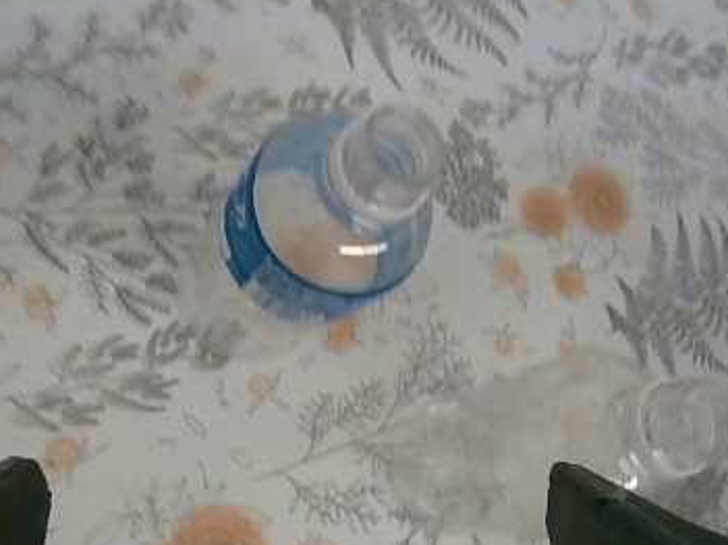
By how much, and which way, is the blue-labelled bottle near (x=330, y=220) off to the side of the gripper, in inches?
Right 0.4in.

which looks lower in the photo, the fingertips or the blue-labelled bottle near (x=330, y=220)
The fingertips.

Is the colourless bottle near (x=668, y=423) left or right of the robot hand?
Right.

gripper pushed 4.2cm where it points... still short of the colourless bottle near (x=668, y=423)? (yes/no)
Yes.

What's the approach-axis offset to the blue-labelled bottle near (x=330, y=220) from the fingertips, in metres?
0.110m.

